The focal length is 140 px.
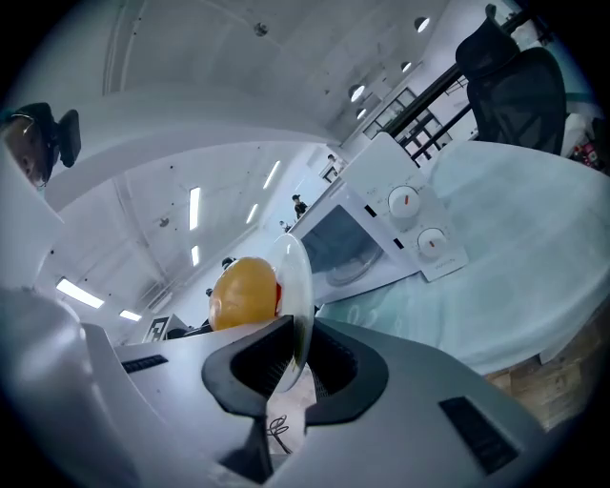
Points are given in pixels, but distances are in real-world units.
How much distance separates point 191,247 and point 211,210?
1.451 meters

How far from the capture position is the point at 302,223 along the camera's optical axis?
0.921 feet

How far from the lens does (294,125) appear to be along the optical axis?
230.9cm

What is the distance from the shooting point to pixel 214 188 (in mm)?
3419

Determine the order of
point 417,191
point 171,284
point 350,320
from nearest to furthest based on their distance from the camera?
1. point 417,191
2. point 350,320
3. point 171,284

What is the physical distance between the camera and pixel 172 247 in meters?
3.337

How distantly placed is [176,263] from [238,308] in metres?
5.493

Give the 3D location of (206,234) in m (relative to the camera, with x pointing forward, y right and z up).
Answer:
(4.304, -3.213, 0.330)

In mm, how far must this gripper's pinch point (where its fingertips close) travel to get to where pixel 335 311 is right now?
335

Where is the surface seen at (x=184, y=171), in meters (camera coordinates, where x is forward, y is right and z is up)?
(2.331, -2.474, 1.546)

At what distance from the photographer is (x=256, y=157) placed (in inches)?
153.13

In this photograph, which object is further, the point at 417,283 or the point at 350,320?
the point at 350,320

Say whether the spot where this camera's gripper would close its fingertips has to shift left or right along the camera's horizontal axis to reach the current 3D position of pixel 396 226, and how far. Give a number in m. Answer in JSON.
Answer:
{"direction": "right", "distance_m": 0.138}

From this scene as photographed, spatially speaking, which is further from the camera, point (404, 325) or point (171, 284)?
point (171, 284)

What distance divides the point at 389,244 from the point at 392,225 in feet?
0.208

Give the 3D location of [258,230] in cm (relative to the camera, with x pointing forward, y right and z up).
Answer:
(623.0, -194.5, 64.8)

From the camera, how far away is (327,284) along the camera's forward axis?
443mm

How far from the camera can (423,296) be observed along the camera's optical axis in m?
0.203

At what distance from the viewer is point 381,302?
280 mm

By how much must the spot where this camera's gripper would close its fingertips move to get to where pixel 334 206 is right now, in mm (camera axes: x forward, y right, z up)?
(129, 60, 118)

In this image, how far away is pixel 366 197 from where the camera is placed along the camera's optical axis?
0.180 metres

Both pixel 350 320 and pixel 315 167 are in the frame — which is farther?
pixel 315 167

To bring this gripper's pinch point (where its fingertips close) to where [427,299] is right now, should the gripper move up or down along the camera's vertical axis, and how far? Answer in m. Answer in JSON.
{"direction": "down", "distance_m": 0.041}

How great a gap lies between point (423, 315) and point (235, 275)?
0.909 feet

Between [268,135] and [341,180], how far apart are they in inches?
87.10

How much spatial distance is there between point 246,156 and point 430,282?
4556 mm

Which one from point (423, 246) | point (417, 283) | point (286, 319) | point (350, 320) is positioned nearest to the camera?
point (286, 319)
